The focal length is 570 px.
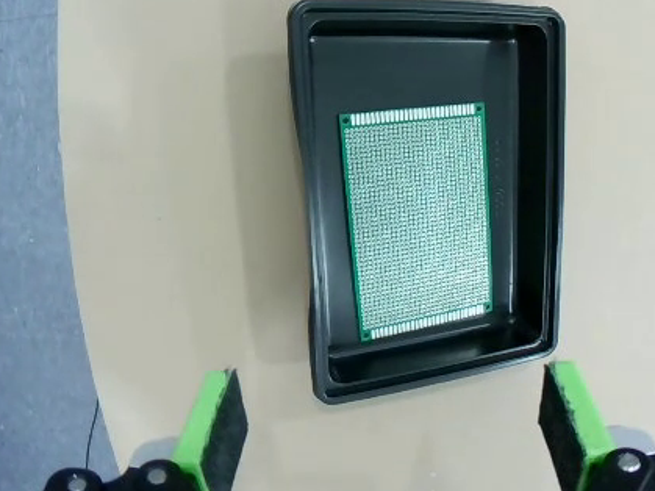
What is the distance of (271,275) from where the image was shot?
28.1 centimetres

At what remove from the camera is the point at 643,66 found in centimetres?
30.7

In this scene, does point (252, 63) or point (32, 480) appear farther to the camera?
point (32, 480)

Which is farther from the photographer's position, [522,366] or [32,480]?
[32,480]

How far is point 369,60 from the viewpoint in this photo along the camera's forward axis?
265 millimetres

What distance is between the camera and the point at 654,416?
1.262 ft

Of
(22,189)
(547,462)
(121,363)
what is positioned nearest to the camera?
(121,363)

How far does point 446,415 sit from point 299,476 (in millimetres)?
95

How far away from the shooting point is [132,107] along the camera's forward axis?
0.807 ft

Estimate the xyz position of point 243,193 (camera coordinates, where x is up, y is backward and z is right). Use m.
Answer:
(0.025, -0.268, -0.041)

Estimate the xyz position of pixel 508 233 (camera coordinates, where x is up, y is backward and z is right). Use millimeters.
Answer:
(6, -305, 101)

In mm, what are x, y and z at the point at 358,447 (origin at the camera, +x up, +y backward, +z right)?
(-119, -318, 16)

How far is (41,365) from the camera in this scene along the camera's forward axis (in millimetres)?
1120

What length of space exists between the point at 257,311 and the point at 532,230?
15.2 centimetres

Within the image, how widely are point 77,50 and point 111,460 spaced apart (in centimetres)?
120.9

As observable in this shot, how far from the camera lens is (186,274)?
0.271 m

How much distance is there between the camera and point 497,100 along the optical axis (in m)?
0.285

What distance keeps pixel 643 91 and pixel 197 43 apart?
270 mm

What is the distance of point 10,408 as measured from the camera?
1.124m

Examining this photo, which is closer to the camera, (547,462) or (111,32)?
(111,32)

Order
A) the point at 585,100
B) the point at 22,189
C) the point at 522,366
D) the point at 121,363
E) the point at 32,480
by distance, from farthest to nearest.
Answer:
the point at 32,480, the point at 22,189, the point at 522,366, the point at 585,100, the point at 121,363

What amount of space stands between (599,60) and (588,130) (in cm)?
4.4

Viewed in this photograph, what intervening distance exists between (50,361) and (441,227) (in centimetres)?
109.8
